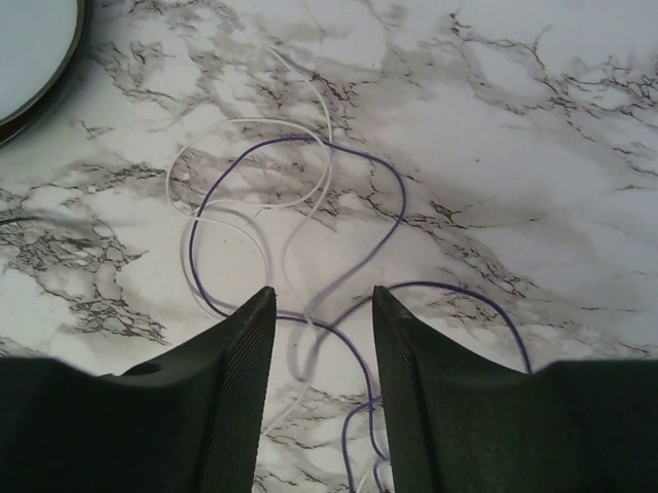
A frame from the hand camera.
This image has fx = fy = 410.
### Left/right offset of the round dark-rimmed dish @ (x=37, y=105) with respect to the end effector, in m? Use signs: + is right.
-0.179

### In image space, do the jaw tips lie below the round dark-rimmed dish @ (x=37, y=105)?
yes

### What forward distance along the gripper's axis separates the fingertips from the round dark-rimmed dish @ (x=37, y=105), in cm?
14.8

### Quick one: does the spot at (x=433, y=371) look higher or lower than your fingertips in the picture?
lower

